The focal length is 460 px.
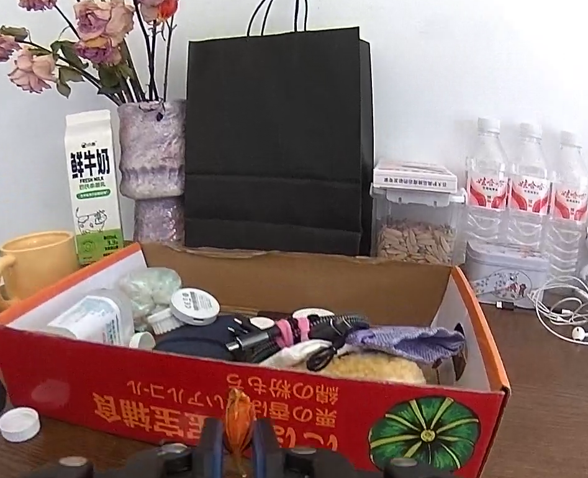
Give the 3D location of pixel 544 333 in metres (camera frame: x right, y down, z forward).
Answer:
(0.282, 0.091, 0.453)

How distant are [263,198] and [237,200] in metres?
0.039

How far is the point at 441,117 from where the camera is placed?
638 millimetres

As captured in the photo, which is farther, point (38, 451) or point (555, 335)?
point (555, 335)

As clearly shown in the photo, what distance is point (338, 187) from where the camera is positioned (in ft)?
1.932

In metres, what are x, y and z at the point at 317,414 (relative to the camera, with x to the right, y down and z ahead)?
(0.014, 0.090, 0.228)

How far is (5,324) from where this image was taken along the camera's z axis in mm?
278

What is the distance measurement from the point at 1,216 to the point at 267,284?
2.744 feet

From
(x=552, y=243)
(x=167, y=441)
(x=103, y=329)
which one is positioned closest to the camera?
(x=167, y=441)

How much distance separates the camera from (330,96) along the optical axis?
569mm

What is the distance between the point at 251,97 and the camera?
23.95 inches

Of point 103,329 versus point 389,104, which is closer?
point 103,329

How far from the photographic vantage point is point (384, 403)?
21.8cm

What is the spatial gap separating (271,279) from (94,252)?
34.7 cm

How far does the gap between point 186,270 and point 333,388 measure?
11.46 inches

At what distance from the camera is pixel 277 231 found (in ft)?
2.063

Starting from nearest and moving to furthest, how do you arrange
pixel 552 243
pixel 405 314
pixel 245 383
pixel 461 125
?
pixel 245 383 < pixel 405 314 < pixel 552 243 < pixel 461 125

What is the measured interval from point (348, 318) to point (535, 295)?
0.340m

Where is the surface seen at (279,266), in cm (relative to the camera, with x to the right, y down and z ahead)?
(-1.5, 2.7, 45.5)

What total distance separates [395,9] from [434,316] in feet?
1.509

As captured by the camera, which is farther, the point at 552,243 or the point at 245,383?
the point at 552,243

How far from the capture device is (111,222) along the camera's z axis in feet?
2.174

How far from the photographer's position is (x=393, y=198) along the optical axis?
0.538 meters
